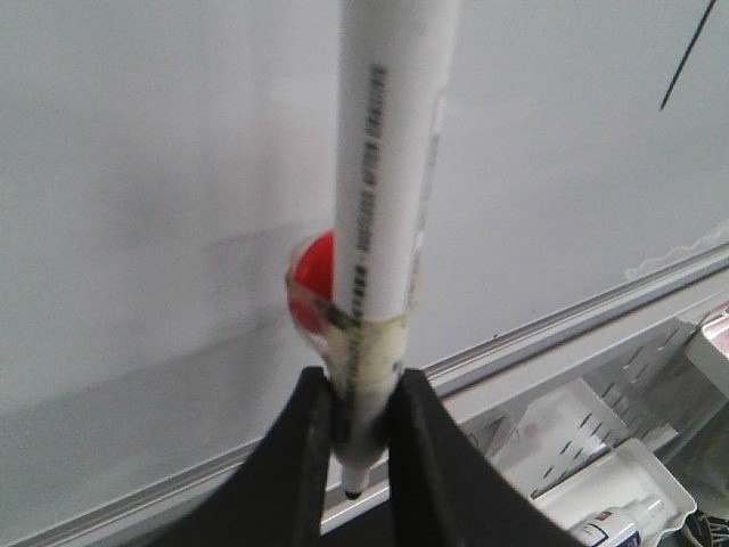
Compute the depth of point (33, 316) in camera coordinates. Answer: Around 111 millimetres.
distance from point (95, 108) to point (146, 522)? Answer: Around 137 millimetres.
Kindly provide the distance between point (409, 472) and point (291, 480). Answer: Around 22 millimetres.
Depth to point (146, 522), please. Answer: Around 175 millimetres.
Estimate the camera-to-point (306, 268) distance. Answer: Around 115 millimetres.
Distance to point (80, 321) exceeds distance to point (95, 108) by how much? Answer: Around 26 millimetres.
